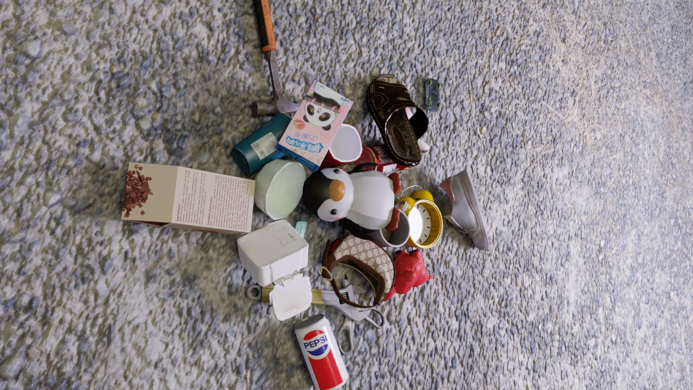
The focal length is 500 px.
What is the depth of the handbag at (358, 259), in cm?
101.7
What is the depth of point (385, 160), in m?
1.071
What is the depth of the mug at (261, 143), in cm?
94.9
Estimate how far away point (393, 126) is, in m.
1.058
